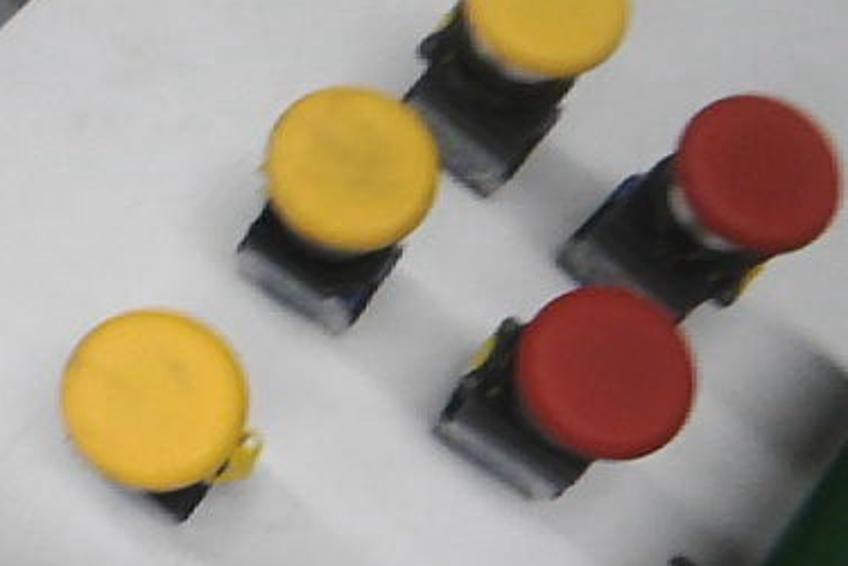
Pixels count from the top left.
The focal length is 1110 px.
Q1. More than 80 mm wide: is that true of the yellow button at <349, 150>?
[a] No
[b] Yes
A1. a

